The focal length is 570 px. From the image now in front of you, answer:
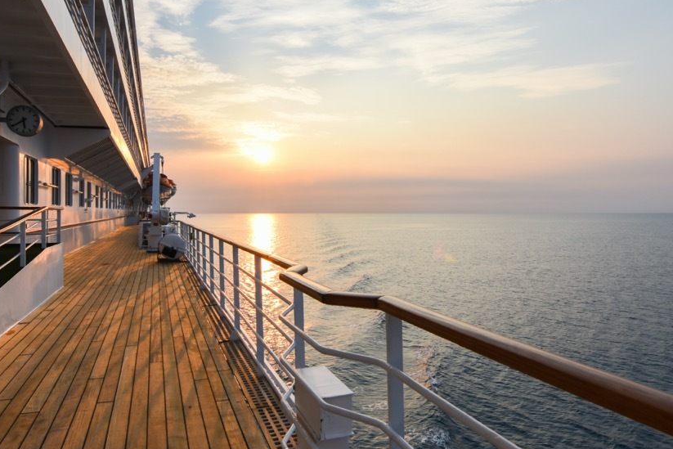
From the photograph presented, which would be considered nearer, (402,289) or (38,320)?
(38,320)

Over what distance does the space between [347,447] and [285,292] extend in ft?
81.7

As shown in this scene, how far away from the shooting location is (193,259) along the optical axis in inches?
419

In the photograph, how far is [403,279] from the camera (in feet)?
108

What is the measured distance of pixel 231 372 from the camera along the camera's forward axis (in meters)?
4.25

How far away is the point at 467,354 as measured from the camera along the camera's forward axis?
15.4 meters

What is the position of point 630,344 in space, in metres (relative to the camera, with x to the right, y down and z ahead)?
(9.56, 3.91, 18.54)

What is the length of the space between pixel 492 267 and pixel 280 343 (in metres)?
28.1

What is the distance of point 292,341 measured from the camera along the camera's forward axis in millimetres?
3128

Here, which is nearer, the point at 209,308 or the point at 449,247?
the point at 209,308

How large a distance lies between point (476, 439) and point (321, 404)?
971cm

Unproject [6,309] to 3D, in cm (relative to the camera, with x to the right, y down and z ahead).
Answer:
(-325, 83, 577)

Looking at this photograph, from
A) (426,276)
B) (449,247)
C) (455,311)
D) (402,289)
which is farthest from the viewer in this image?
(449,247)

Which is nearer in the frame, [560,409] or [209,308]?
[209,308]

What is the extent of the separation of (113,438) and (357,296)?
1.96 m

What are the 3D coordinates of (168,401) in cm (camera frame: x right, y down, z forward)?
(-105, 111, 368)

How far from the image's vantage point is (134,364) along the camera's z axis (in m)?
4.55

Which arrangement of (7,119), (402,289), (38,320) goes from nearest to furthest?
(38,320)
(7,119)
(402,289)

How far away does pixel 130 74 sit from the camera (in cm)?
1981

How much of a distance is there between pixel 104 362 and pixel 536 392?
423 inches

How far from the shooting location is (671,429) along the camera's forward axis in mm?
798

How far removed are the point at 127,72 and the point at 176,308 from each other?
43.4 feet

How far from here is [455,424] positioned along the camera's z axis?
11.3 metres
